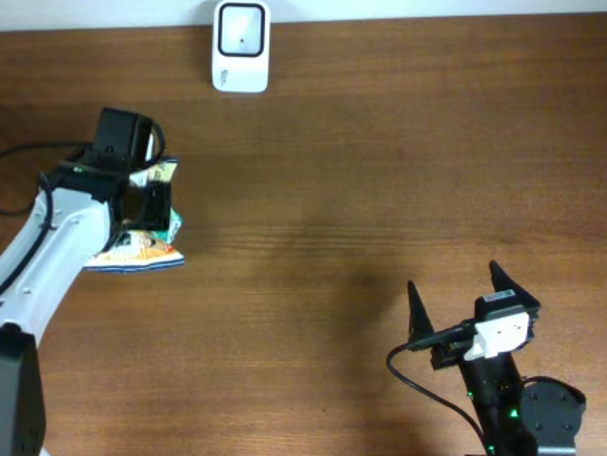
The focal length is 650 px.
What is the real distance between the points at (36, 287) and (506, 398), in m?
0.460
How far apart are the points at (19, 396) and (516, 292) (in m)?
0.537
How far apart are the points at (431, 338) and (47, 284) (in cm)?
41.2
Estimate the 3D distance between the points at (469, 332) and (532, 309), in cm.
7.6
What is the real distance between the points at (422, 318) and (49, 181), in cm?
42.1
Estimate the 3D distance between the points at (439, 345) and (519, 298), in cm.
10.5
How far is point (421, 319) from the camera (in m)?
0.718
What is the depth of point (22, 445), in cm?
46.2
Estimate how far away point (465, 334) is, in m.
0.700
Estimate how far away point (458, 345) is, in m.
0.695
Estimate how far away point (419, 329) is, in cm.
70.9
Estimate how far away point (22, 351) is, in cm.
43.7
